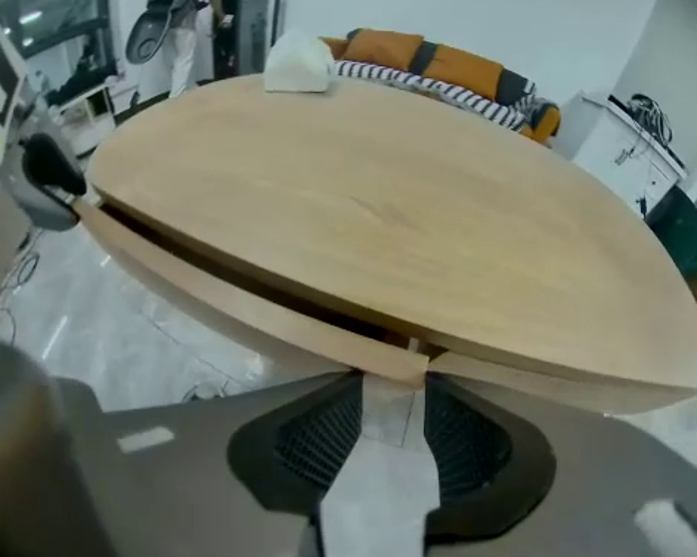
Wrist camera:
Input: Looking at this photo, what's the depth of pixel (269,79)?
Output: 26.1 centimeters
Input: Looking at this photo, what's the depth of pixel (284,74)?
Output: 25.5 centimeters
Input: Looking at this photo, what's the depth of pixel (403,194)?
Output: 14.0 centimeters
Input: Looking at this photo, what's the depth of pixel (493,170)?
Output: 18.4 centimeters
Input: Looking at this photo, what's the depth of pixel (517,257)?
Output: 11.3 centimeters
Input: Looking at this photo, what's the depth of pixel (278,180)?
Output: 13.9 centimeters
